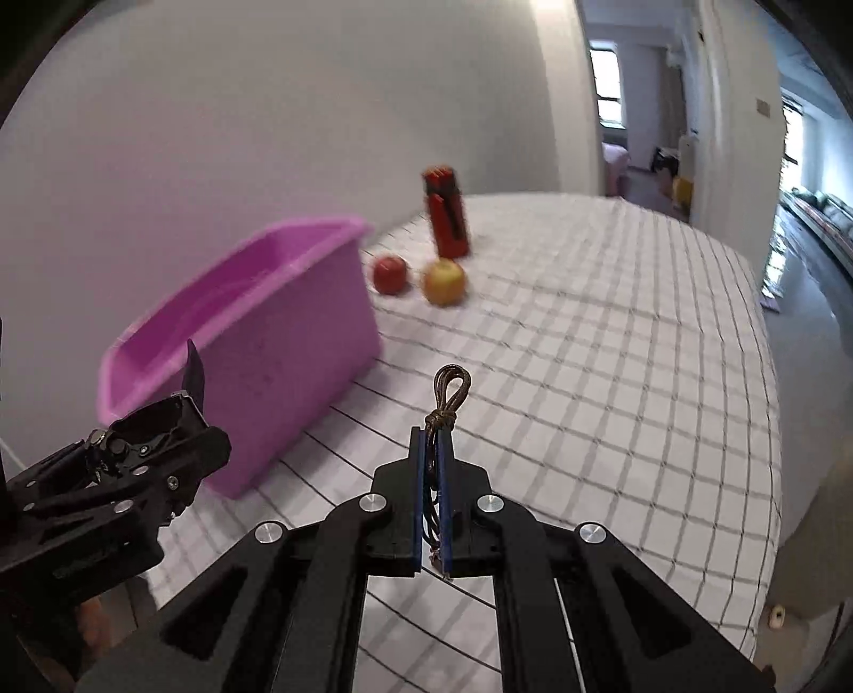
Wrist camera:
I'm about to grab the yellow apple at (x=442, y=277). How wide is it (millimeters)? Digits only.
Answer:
67
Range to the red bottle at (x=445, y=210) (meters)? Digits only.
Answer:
0.567
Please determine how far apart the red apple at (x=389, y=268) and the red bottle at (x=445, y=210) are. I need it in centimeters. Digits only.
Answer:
16.1
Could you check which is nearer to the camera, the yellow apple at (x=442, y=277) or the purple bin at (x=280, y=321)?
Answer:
purple bin
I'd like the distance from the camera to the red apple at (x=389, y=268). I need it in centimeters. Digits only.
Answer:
54.2
